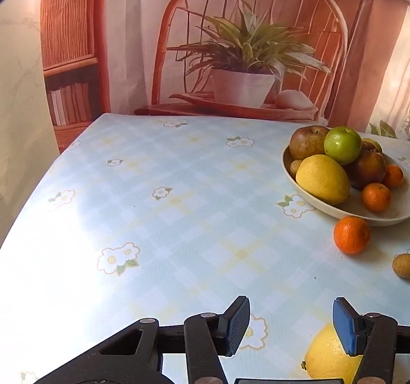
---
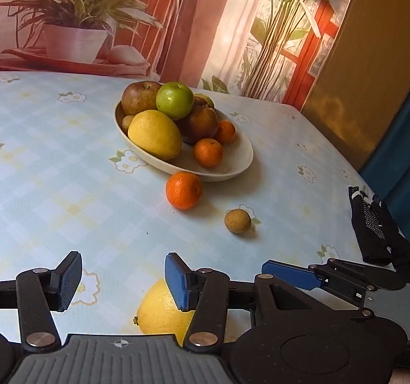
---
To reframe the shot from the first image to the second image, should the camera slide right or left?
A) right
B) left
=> A) right
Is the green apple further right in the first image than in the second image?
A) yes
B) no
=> A) yes
